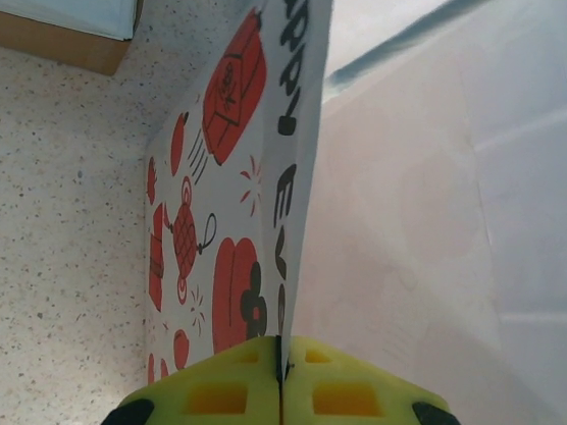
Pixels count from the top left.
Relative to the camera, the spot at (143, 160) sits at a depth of 32cm.
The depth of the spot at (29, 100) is 28cm.
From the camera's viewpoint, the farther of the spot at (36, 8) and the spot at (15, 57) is the spot at (15, 57).
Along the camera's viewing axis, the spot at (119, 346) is 30cm out.
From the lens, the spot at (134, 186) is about 32cm away.
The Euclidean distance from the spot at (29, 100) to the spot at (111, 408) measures 24cm.
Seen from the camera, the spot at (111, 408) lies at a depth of 29cm.
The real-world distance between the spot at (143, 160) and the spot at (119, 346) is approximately 15cm.
